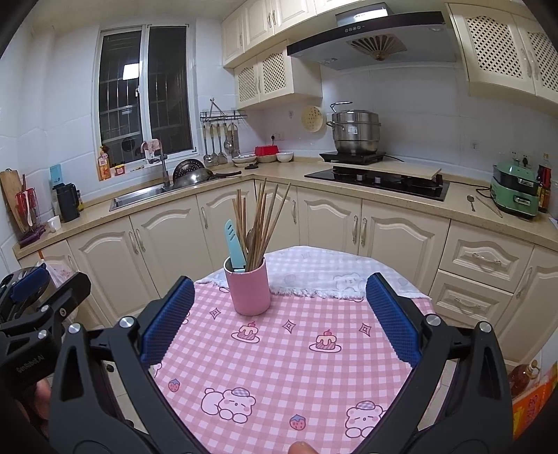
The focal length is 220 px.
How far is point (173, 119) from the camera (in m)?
1.55
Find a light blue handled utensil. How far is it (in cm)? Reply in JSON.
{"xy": [235, 251], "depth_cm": 42.2}
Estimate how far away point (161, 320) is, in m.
0.07
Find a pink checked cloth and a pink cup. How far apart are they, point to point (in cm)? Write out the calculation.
Pink checked cloth: at (253, 385), depth ≈ 25.1 cm
Pink cup: at (250, 293), depth ≈ 38.1 cm
Offset across the image ≈ 11.4 cm
Depth offset = 38.1 - 25.1 = 13.0 cm
Straight-line distance = √(offset across the image² + depth offset²) = √(11.4² + 13.0²) = 17.3 cm
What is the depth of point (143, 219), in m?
1.02
